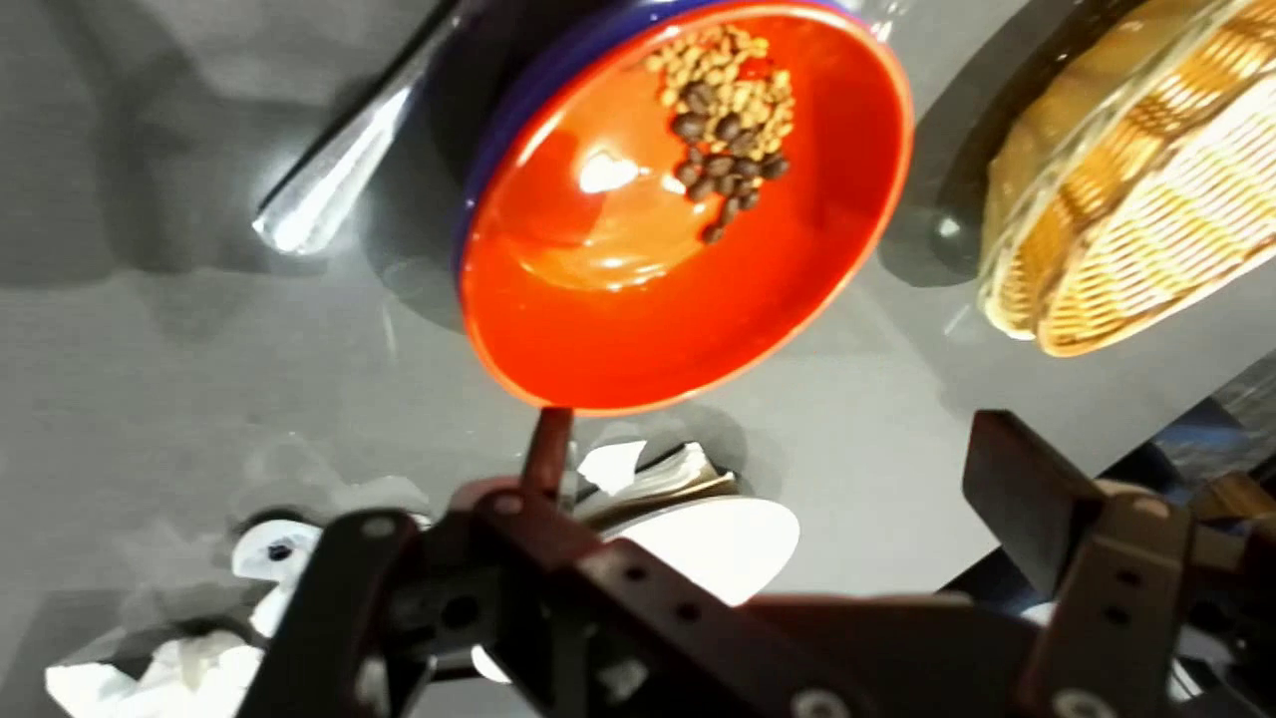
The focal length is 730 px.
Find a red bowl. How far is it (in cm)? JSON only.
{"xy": [622, 315], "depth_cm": 25.5}
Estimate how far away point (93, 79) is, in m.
0.17
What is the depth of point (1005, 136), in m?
0.30
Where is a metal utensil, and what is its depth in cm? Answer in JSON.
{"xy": [307, 205], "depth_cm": 20.7}
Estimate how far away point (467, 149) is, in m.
0.21
